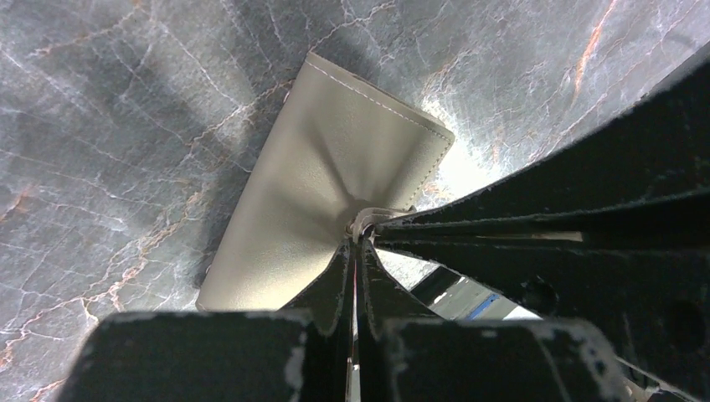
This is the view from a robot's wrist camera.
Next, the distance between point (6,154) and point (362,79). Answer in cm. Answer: 10.6 cm
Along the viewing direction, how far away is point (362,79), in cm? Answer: 13.3 cm
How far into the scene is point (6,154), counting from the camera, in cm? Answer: 9.3 cm
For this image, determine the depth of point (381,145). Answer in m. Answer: 0.139 m
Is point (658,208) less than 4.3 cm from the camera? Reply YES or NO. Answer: NO
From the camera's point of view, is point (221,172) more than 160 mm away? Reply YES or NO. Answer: NO
